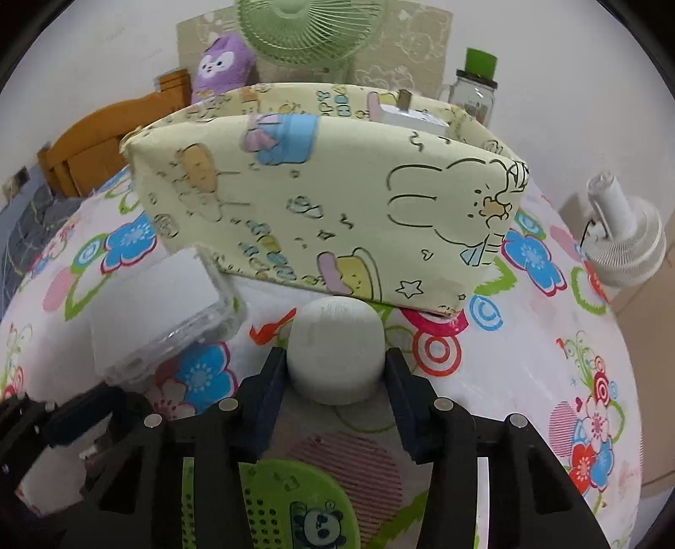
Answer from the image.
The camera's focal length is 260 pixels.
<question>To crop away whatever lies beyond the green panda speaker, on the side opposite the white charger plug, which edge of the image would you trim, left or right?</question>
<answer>left</answer>
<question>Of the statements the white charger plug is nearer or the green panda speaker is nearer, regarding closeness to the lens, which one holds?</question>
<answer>the green panda speaker is nearer</answer>
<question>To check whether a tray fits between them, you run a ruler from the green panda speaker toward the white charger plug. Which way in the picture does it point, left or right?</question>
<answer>right</answer>
